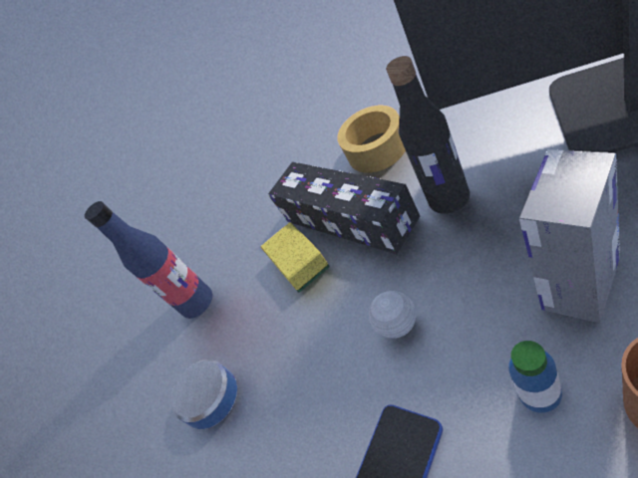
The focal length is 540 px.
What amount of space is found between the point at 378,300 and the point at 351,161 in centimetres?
29.9

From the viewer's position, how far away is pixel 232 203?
967mm

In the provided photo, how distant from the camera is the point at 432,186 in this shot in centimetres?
71.3

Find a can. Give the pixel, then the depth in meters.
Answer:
[203, 394], 0.693 meters

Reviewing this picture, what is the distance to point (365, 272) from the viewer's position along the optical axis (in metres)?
0.749

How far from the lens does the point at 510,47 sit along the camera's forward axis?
67.7cm

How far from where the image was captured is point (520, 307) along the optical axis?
0.623 m

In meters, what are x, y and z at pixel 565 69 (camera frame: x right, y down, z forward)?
(0.317, -0.218, 0.697)

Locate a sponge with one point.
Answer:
(295, 257)

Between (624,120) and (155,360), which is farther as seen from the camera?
(155,360)

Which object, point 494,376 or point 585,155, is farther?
point 494,376

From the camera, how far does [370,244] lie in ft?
2.512

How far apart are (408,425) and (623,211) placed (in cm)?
35.7

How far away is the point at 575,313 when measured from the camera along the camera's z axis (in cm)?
58.2

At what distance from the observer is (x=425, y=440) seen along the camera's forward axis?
570 mm

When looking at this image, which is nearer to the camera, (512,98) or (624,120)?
(624,120)

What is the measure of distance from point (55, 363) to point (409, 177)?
657mm

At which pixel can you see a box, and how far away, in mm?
(573, 232), 473 mm

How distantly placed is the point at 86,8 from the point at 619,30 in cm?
202.5

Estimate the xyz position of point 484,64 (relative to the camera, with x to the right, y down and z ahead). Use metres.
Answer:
(0.213, -0.225, 0.697)
